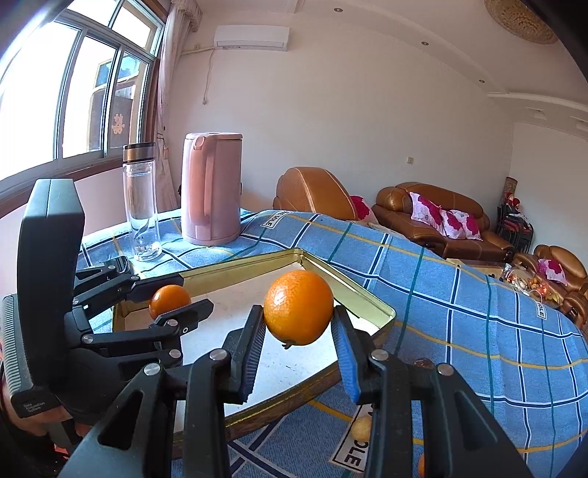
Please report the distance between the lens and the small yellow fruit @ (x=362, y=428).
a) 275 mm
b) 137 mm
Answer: b) 137 mm
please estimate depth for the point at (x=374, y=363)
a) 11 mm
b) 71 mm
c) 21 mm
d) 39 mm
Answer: b) 71 mm
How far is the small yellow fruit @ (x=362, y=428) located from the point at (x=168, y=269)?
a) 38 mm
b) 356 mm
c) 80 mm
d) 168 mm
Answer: b) 356 mm
